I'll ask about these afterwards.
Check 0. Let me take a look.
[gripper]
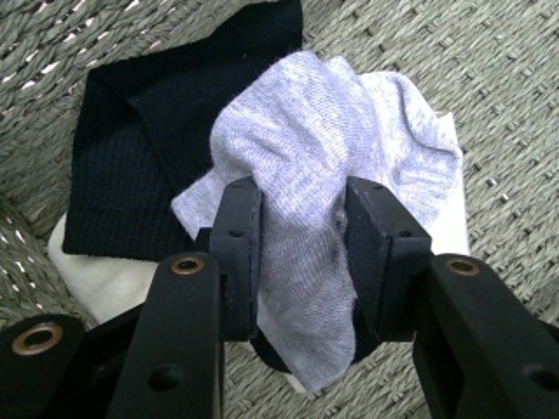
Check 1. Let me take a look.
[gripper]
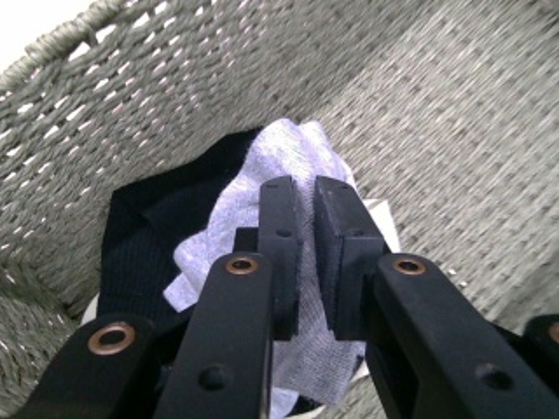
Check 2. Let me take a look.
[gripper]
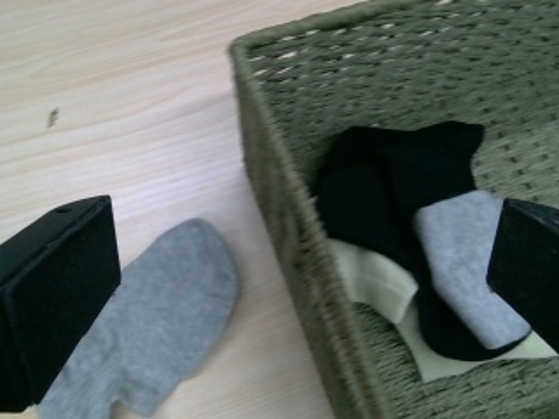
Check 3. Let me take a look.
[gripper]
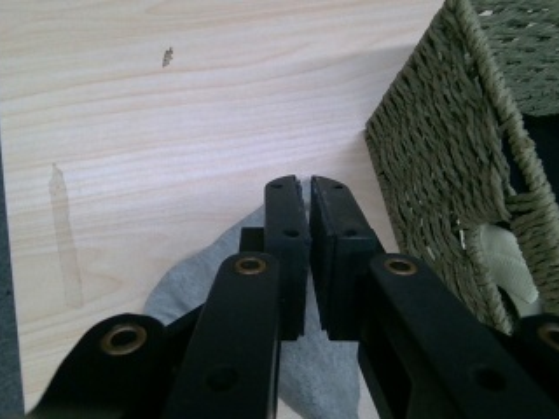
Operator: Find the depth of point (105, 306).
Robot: 22.2 centimeters
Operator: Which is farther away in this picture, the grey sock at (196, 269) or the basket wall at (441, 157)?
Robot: the grey sock
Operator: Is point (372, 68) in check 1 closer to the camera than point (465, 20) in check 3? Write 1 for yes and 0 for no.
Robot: 0
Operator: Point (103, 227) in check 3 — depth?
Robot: 23.2 centimeters
